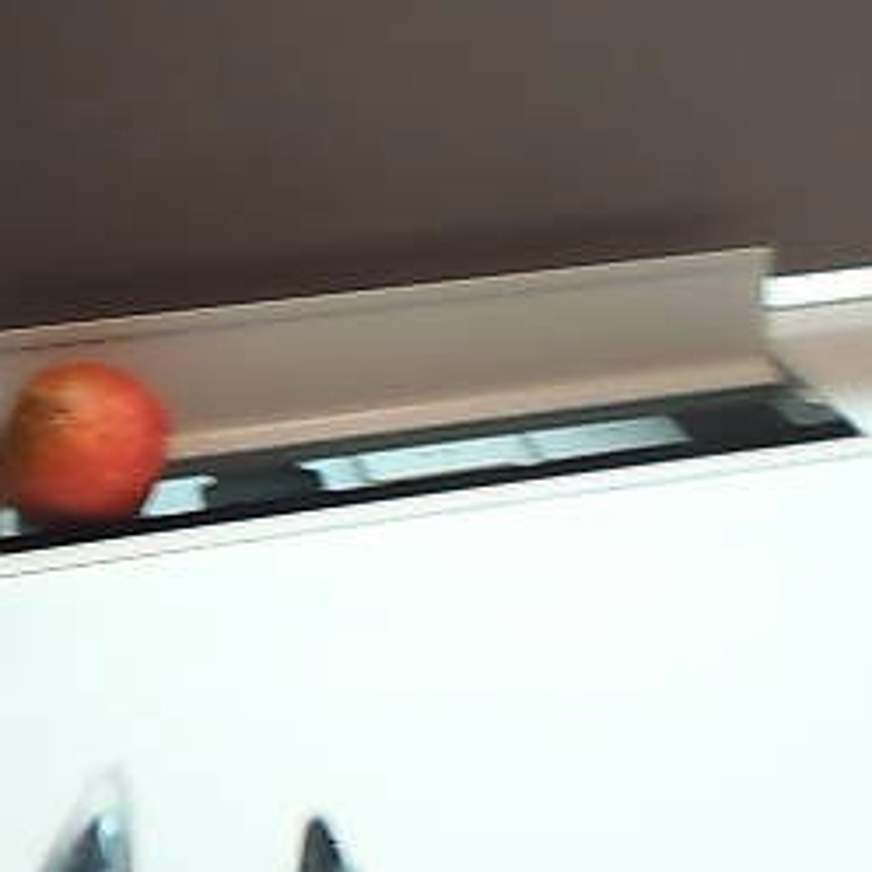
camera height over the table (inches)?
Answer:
approximately 12.9 inches
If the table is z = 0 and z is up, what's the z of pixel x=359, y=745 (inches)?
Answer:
approximately 0.0 inches
